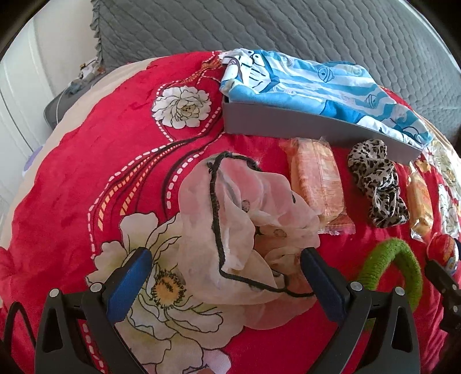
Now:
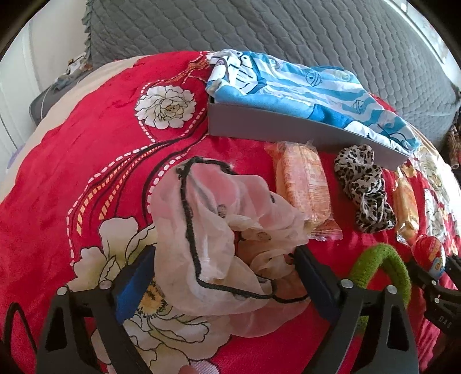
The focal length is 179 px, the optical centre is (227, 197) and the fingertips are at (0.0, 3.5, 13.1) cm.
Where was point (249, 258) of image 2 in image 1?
[264, 252]
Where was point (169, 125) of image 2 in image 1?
[186, 125]
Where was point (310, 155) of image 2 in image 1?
[323, 150]
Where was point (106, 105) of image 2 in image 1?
[123, 107]
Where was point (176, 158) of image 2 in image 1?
[194, 156]
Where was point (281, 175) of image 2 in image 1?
[295, 171]
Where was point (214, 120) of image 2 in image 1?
[230, 119]
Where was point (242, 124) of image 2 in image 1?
[257, 121]
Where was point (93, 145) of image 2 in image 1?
[112, 145]
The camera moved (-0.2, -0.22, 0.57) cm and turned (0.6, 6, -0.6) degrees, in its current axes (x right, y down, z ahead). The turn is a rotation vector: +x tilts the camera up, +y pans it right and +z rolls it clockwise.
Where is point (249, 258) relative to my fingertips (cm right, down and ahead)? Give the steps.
Same point in image 1: (264, 252)
Lens distortion: small
Corrected for the turn = (264, 252) rotated by (-0.6, -6, 0.6) degrees = (244, 253)
Parallax in x = 244 - 249 = -5 px, too small to triangulate
Depth: about 9.5 cm
Right of the camera: about 1.2 cm
Down from the camera: about 3.4 cm
From the fingertips = (right, down, depth) - fingertips = (1.2, 3.4, 9.5) - (0.0, 3.5, 13.1) = (1.2, -0.1, -3.6) cm
Would closing now pinch that exact spot? maybe
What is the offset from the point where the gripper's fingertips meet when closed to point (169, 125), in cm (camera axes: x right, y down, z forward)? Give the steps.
Same point in image 1: (186, 125)
Lens distortion: small
Corrected for the turn = (186, 125) rotated by (-0.6, -6, 0.6) degrees = (167, 125)
Parallax in x = 167 - 169 = -2 px, too small to triangulate
Depth: about 19.8 cm
Right of the camera: about -7.2 cm
Down from the camera: about -8.8 cm
From the fingertips = (right, down, depth) - fingertips = (-7.2, -8.8, 19.8) - (0.0, 3.5, 13.1) = (-7.2, -12.3, 6.7) cm
Would closing now pinch that exact spot? no
